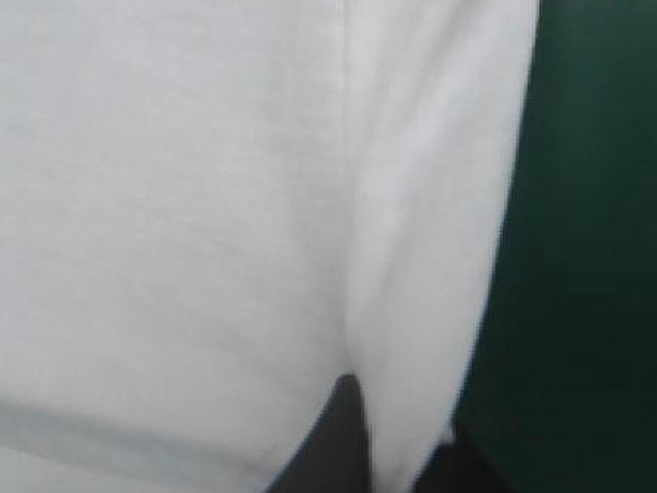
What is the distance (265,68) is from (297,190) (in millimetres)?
24

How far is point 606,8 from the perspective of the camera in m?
0.12

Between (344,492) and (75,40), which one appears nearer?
(344,492)

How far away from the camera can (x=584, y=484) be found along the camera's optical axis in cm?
14.2

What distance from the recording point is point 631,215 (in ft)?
0.41

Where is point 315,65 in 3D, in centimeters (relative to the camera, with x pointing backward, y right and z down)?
(-13.5, -0.2, -3.4)

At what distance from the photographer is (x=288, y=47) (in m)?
0.14

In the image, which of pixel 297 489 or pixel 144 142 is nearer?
pixel 297 489

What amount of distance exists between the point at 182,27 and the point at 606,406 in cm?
11.0

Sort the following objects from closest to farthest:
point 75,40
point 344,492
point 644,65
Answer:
point 344,492, point 644,65, point 75,40

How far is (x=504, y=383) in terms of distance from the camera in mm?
142

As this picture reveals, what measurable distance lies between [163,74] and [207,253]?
3.7 centimetres

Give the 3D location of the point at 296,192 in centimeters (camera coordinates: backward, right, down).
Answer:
(-14.3, -0.6, -1.1)

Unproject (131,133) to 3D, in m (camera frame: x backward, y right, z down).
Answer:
(-0.154, -0.041, -0.024)

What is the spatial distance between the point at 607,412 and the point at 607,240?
34 mm

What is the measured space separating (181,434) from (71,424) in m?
0.03

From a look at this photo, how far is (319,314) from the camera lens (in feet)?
0.48

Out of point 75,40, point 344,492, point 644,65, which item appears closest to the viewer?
point 344,492

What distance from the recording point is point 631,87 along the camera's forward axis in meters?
0.12

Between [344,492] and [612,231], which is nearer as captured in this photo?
[344,492]

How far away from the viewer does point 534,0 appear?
4.68 inches

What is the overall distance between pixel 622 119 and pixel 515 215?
0.98 inches

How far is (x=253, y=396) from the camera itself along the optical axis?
0.518ft
